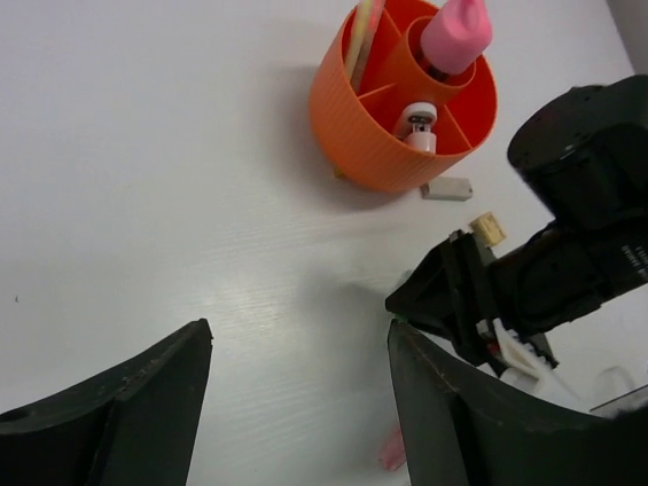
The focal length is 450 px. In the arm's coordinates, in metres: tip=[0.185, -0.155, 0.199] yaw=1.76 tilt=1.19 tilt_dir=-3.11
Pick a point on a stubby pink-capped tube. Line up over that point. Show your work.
Stubby pink-capped tube: pixel (458, 34)
Spot straight below the gripper: (206, 374)
Error right in the image ≈ 0.130 m
Error up in the image ≈ 0.215 m
Image right, in the arm's axes = (cos(yaw), sin(yaw)) = (cos(1.76), sin(1.76)) = (-0.188, 0.982)
Image up, in the arm's axes = (-sin(yaw), cos(yaw)) = (-0.982, -0.188)
Move = error right · image right + error up · image up = 0.130 · (-0.188, 0.982) + 0.215 · (-0.982, -0.188) = (-0.236, 0.087) m
Target = tip + move = (0.185, -0.155) + (-0.236, 0.087) = (-0.051, -0.068) m
Length of the move = √((-0.236)² + 0.087²) = 0.252 m
Lined up before moving (within 0.02 m)? 0.252 ≥ 0.02, so no
